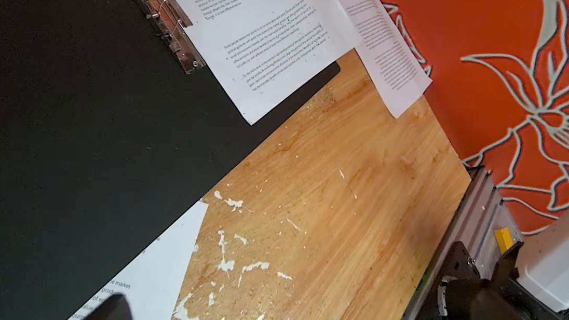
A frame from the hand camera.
Q1. From the camera's viewpoint, is the gripper to the left of the metal clip at (168, 20)? (yes/no)
A1. No.

Q2. Taking the metal clip at (168, 20) as the fixed target, in which direction, right or left, must the black folder at (9, 134) travel within the frame?
A2. Right.

Q3. I need the image direction: is the metal clip at (168, 20) up or down from the black folder at (9, 134) in this shot?
A3. Up.

